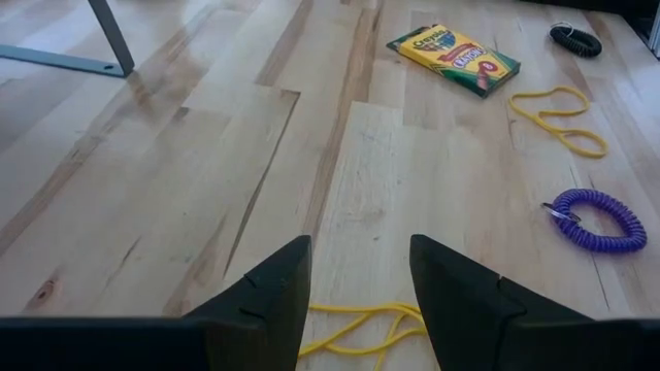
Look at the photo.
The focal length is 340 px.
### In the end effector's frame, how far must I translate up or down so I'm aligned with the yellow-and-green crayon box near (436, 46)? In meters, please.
up 0.076 meters

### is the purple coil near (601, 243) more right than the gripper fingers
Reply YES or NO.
YES

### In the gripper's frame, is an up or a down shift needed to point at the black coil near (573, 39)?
up

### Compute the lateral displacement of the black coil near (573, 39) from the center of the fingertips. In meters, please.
right 0.262 meters

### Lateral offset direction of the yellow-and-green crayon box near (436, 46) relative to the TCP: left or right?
right

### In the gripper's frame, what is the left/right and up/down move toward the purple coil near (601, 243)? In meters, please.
right 0.153 meters, down 0.045 meters

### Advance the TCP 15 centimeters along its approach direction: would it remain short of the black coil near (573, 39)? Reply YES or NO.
YES

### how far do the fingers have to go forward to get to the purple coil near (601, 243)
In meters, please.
0.082 meters

